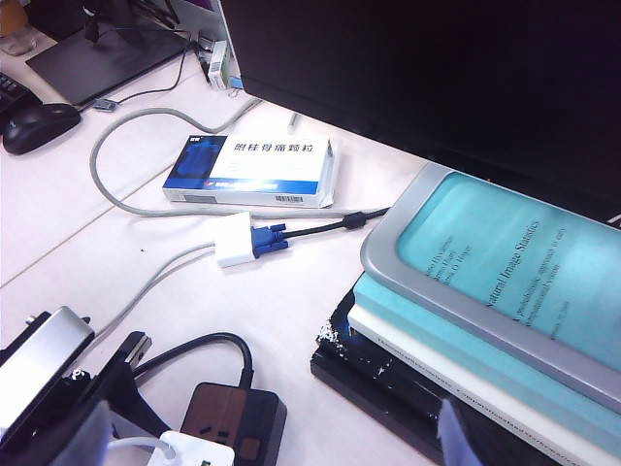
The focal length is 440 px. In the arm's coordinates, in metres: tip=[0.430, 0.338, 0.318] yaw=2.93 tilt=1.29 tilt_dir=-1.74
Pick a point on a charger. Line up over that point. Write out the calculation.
Charger: at (199, 450)
Going straight down, the gripper lands: below the picture
Offset right in the picture ≈ -0.083 m
Offset up in the picture ≈ 0.039 m
Picture right, in the arm's axes = (cos(yaw), sin(yaw)) = (cos(2.93), sin(2.93)) = (-0.978, 0.210)
Picture up, in the arm's axes = (-sin(yaw), cos(yaw)) = (-0.210, -0.978)
Move = offset right * picture right + offset up * picture up = -0.083 * (-0.978, 0.210) + 0.039 * (-0.210, -0.978) = (0.073, -0.056) m
Target = tip + move = (0.430, 0.338) + (0.073, -0.056) = (0.503, 0.282) m
Distance to move = sqrt(0.073^2 + (-0.056)^2) = 0.092 m
Lined up before the move (within 0.02 m)? 0.092 >= 0.02, so no
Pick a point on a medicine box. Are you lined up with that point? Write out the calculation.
Medicine box: at (251, 172)
Going straight down, the gripper lands: below the picture
Offset right in the picture ≈ -0.109 m
Offset up in the picture ≈ 0.366 m
Picture right, in the arm's axes = (cos(yaw), sin(yaw)) = (cos(2.93), sin(2.93)) = (-0.978, 0.210)
Picture up, in the arm's axes = (-sin(yaw), cos(yaw)) = (-0.210, -0.978)
Move = offset right * picture right + offset up * picture up = -0.109 * (-0.978, 0.210) + 0.366 * (-0.210, -0.978) = (0.030, -0.381) m
Target = tip + move = (0.430, 0.338) + (0.030, -0.381) = (0.460, -0.043) m
Distance to move = sqrt(0.030^2 + (-0.381)^2) = 0.382 m
Lined up (within 0.02 m)? 0.382 >= 0.02, so no
